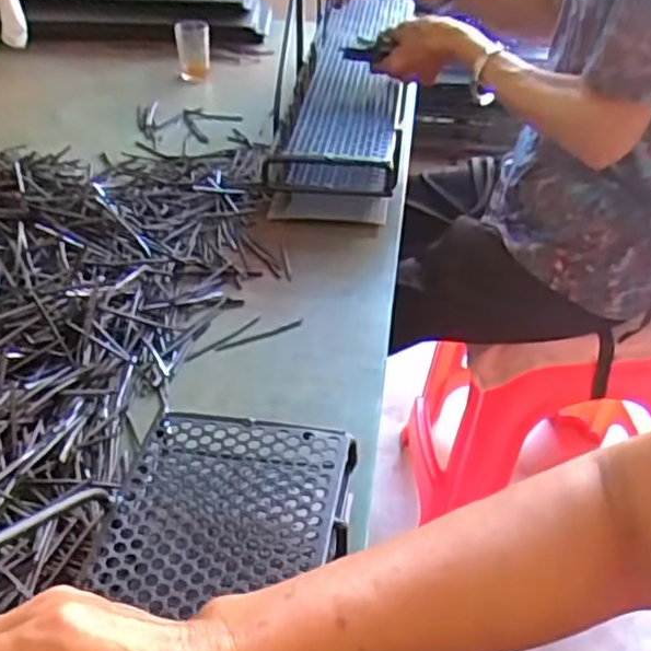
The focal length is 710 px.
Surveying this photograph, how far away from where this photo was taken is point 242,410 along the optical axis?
0.638 m

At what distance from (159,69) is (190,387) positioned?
0.855 meters

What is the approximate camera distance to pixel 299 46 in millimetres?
1063

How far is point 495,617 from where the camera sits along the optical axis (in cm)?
31.1

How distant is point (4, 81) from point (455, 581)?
1281 mm

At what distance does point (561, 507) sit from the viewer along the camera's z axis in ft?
1.092

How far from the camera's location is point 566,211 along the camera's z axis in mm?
905

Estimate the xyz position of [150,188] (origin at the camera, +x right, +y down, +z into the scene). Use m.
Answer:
(-0.230, -0.172, 0.957)

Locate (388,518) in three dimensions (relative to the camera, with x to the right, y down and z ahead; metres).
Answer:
(0.111, 0.341, 1.225)

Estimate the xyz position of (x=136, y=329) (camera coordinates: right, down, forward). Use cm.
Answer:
(-18.9, 0.7, 70.7)

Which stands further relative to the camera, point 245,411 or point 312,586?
point 245,411

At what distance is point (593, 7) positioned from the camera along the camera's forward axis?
829 mm

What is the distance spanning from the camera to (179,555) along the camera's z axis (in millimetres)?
408

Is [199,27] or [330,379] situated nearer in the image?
[330,379]

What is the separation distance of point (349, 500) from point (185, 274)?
0.364 m

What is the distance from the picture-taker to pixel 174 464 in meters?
0.466

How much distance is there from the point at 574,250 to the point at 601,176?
0.083 metres

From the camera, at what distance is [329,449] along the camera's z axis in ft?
1.568

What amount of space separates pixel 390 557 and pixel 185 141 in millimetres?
913

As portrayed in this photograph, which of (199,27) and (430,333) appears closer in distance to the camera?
(430,333)

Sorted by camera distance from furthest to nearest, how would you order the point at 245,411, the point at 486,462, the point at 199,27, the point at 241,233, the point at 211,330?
the point at 199,27 > the point at 486,462 > the point at 241,233 > the point at 211,330 > the point at 245,411

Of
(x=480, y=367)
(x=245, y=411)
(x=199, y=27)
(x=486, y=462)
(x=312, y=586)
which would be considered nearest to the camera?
(x=312, y=586)

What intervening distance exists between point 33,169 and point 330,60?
427 millimetres
